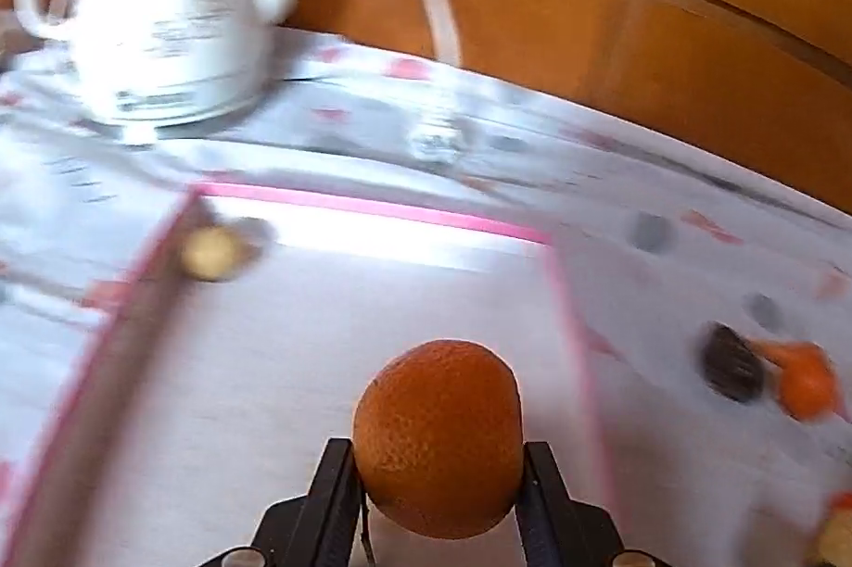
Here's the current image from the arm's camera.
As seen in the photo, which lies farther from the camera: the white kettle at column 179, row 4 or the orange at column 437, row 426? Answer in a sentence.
For the white kettle at column 179, row 4 versus the orange at column 437, row 426, the deeper object is the white kettle.
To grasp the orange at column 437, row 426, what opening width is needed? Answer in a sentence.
Side to side, the width of the orange at column 437, row 426 is about 3.2 cm.
